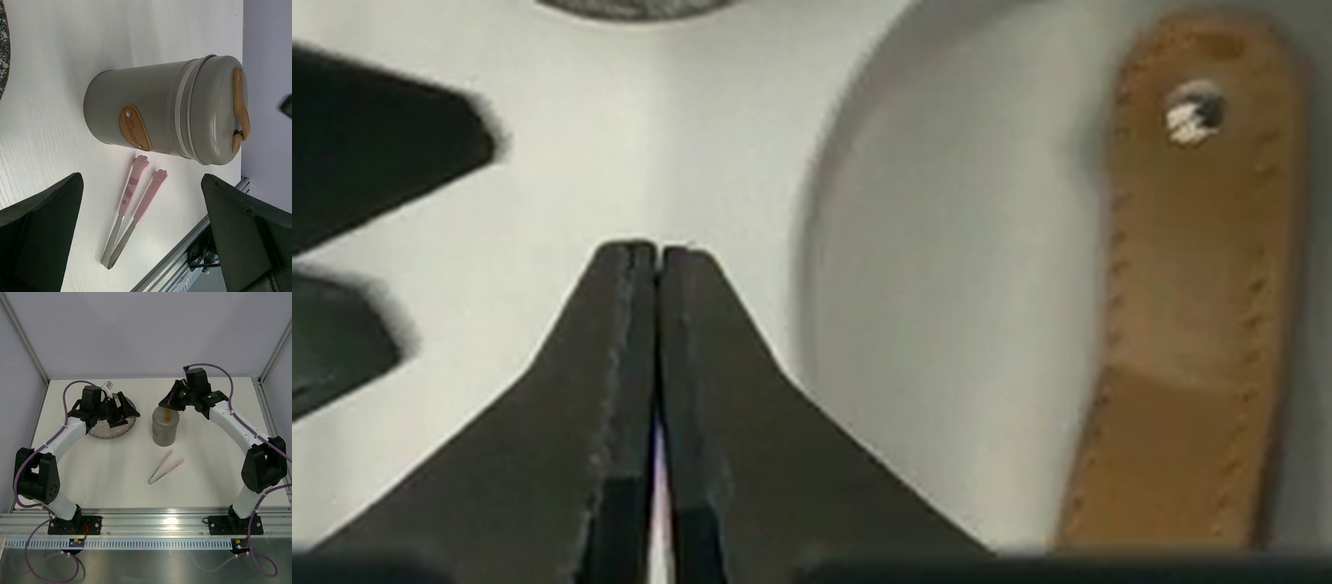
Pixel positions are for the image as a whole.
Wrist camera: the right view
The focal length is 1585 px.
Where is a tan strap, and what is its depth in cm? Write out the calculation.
Position in the image: (1184, 275)
Opposite edges: (1103, 275), (1298, 302)
Size in pixels = sqrt((1298 - 1103)^2 + (302 - 275)^2) = 197 px
Physical size ≈ 2.1 cm
Distance from the camera = focal length * physical size / size in pixels = 1585 * 2.1 / 197 = 16.9 cm
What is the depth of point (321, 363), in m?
0.223
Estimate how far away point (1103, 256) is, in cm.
17.5
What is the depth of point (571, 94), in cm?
49.5
